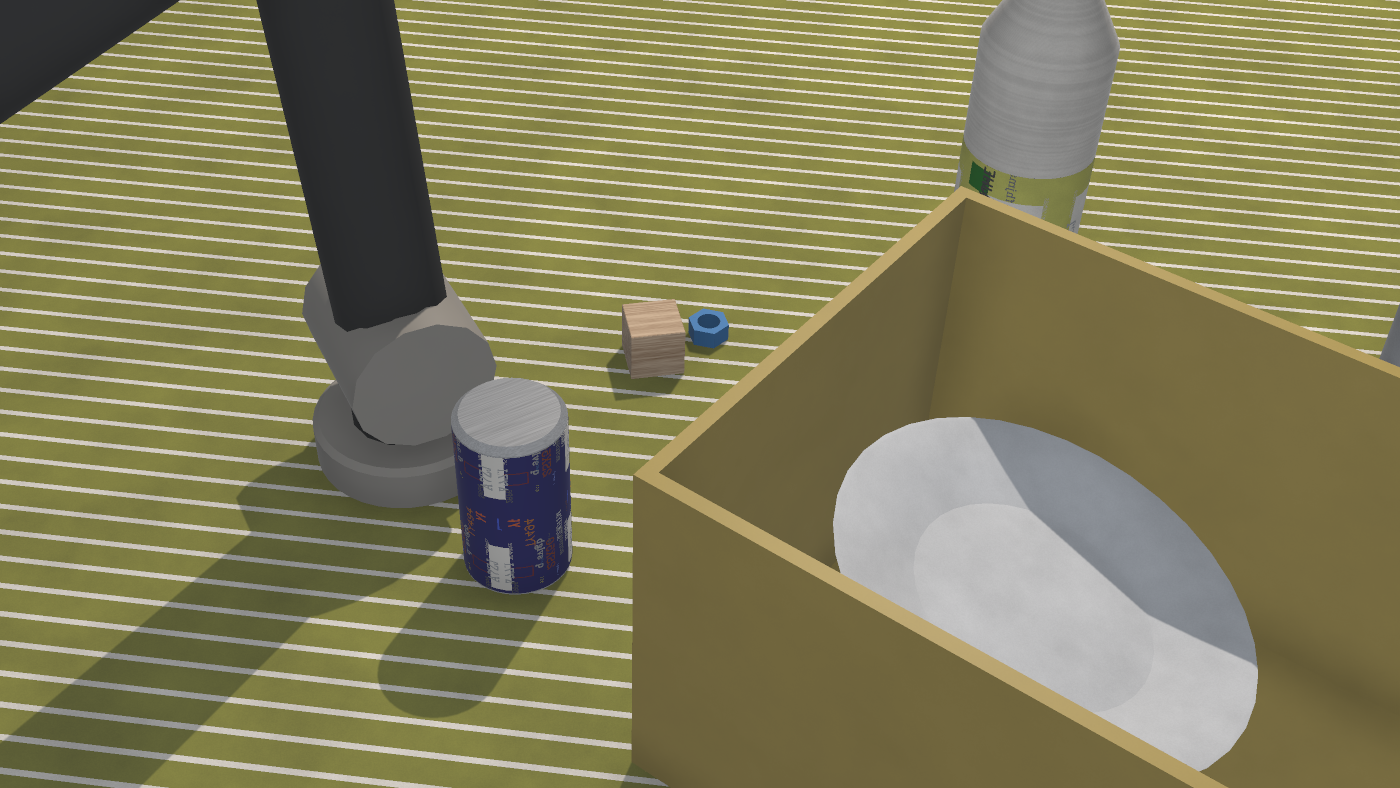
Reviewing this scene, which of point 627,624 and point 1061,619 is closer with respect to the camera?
point 1061,619

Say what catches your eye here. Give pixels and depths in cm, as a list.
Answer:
- can [513,484]: 89.8 cm
- block [653,338]: 109.4 cm

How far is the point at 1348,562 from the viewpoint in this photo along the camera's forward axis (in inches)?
34.58

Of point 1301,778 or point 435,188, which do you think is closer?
point 1301,778

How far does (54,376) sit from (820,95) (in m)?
0.675

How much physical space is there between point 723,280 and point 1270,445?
45.7 centimetres

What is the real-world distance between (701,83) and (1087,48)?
492 mm

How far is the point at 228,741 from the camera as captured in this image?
0.879 metres

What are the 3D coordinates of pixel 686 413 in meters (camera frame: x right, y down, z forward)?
(-0.009, 0.013, 1.090)

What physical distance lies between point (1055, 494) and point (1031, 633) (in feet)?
0.344

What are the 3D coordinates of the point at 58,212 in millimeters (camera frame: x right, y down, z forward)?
(-496, -140, 1240)

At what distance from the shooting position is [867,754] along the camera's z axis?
73.5 centimetres

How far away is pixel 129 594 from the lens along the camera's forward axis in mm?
955

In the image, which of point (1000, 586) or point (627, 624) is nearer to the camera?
point (1000, 586)

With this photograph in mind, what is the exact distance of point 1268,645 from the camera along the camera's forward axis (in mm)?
945

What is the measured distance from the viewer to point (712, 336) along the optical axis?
1135 millimetres

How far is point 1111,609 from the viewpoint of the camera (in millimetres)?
853

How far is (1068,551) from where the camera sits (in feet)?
2.869
